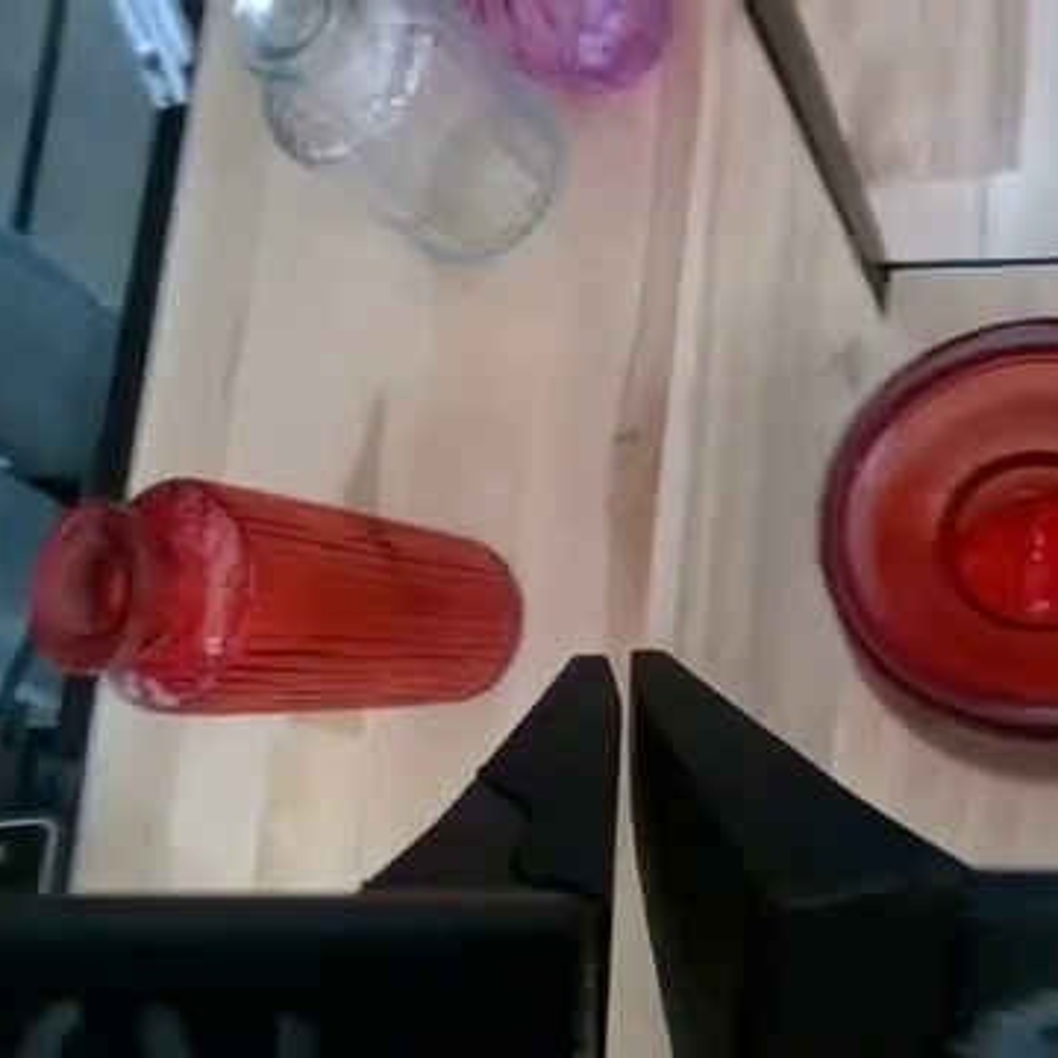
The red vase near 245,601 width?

2 in

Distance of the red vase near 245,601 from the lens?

8 in

